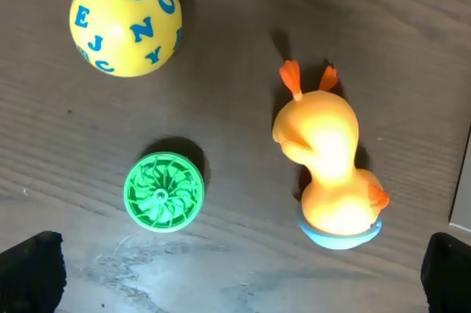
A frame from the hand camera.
Hey, quick question: would the green disc toy be narrow enough for the gripper if the fingers open to 2.1 centimetres?
=> Nope
Toward the green disc toy, does the yellow ball need to move up or down in the image?
=> Down
Say right or left: which way should the green disc toy move to be centred horizontally in this photo?
=> Right
